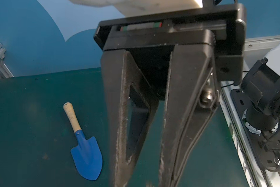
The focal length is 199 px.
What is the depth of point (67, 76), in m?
0.647
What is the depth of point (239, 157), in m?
0.416
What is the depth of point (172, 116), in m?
0.117
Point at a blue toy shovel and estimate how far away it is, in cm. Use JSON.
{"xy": [86, 156], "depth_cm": 44.0}
